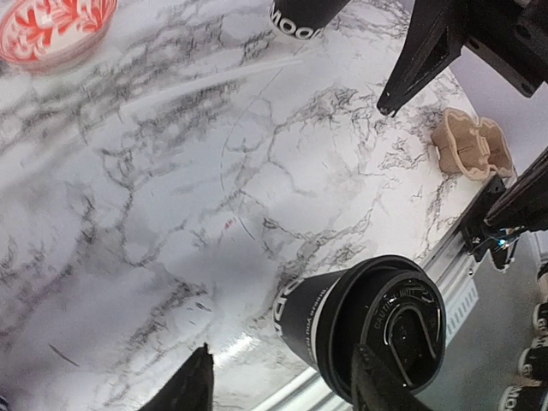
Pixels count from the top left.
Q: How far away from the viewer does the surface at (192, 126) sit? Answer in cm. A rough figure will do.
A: around 24 cm
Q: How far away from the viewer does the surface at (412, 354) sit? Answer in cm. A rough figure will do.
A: around 13 cm
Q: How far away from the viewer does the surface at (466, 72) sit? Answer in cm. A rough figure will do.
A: around 47 cm
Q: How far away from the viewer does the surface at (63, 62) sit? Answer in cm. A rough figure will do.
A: around 19 cm
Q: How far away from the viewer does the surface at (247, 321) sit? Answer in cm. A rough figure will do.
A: around 22 cm
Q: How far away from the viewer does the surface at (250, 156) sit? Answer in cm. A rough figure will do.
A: around 25 cm
